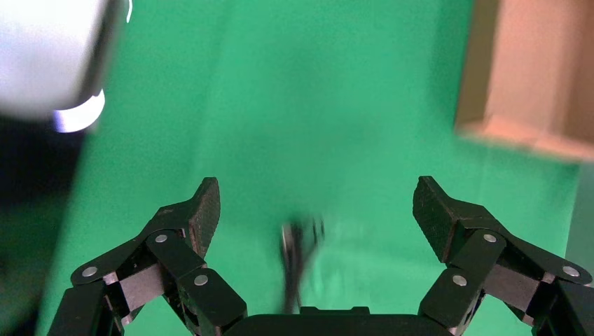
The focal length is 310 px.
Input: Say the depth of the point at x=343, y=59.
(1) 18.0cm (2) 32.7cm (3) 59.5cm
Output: (2)
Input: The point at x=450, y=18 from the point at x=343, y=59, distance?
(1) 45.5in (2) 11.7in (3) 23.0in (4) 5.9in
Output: (4)
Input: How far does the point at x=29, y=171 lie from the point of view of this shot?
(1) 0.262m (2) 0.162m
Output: (1)
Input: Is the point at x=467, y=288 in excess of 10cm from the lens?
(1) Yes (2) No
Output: (2)
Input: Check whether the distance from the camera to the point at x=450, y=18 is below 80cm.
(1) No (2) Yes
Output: (2)
